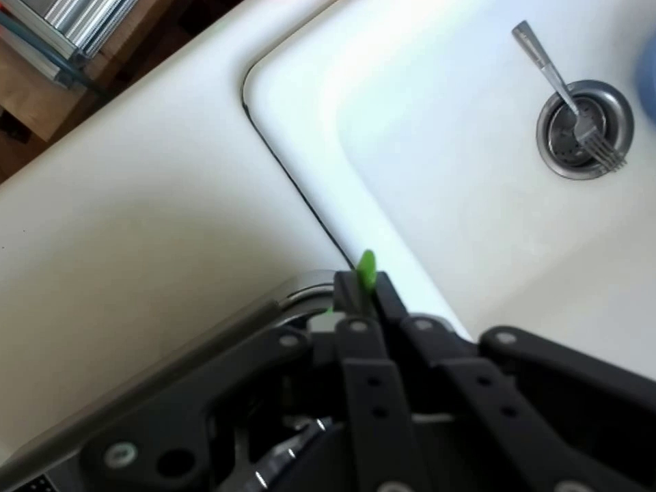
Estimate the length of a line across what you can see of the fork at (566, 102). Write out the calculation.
Physical size ≈ 20.7 cm
Endpoints: (513, 28), (615, 170)
Size in pixels = √((615 - 513)² + (170 - 28)²) = 175 px
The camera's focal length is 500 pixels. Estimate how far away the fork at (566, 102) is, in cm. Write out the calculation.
Distance = focal length · physical size / size in pixels = 500 · 20.7 / 175 = 59.1 cm
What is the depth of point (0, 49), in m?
0.470
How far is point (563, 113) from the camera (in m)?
0.587
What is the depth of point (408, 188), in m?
0.583
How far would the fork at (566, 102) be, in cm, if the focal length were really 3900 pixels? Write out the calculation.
Distance = focal length · physical size / size in pixels = 3900 · 20.7 / 175 = 461.3 cm
